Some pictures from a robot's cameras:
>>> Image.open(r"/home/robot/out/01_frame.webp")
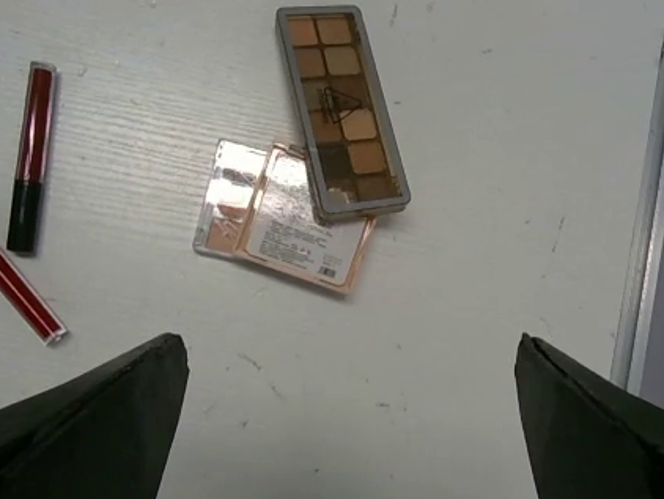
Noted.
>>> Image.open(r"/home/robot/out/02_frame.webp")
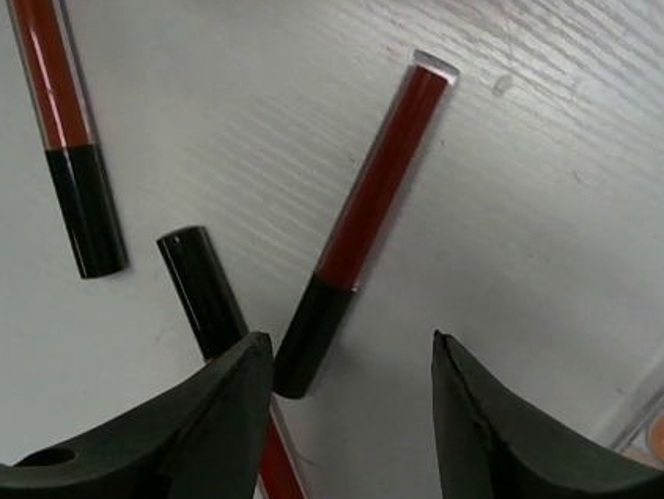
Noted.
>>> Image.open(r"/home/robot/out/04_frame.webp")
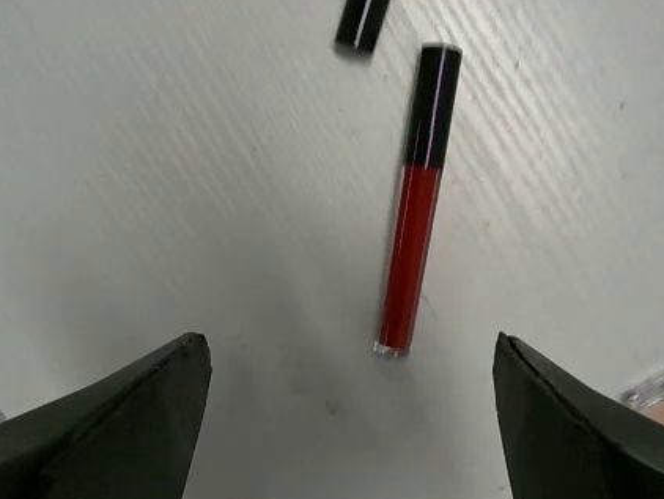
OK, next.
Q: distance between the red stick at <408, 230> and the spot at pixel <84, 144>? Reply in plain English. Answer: About 0.114 meters apart.
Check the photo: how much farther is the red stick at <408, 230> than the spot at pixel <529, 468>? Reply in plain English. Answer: I'd say 0.093 meters.
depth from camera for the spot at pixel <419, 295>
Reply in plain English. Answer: Somewhere near 0.213 meters.
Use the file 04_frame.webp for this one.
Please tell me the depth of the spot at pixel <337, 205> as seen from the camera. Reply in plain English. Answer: 0.214 meters or so.
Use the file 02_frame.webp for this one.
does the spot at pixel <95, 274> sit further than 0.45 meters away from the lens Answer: no
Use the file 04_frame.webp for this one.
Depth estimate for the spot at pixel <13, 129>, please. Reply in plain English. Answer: Maybe 0.218 meters.
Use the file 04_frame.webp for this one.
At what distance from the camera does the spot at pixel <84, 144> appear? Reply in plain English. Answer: About 0.217 meters.
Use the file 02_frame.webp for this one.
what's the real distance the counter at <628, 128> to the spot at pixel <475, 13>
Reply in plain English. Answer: My estimate is 0.050 meters.
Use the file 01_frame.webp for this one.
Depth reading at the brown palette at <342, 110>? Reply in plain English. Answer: 0.355 meters or so.
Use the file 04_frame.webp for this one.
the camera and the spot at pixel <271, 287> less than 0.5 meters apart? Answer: yes
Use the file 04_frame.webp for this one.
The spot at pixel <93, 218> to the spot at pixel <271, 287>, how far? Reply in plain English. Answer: About 0.066 meters, straight-line.
